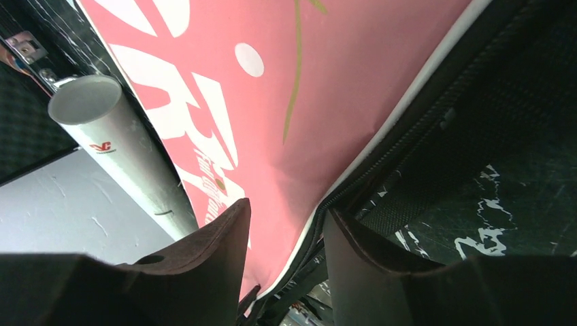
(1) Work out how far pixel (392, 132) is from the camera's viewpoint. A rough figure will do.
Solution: The depth is 10 centimeters.
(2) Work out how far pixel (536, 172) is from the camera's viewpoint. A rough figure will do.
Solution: The depth is 9 centimeters.
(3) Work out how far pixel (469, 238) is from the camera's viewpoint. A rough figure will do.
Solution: The depth is 13 centimeters.
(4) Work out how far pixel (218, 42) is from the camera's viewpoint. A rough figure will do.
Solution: The depth is 13 centimeters.
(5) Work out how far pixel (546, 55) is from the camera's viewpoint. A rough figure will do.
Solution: The depth is 7 centimeters.
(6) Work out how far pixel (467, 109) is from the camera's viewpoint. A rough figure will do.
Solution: The depth is 9 centimeters.
